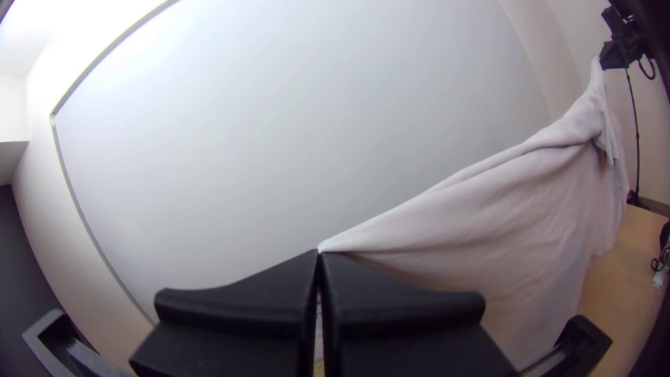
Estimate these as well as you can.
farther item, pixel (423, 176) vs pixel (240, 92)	pixel (423, 176)
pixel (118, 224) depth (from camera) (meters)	0.537
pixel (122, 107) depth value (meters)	0.492
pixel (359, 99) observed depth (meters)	0.579
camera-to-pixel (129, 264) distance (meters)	0.558
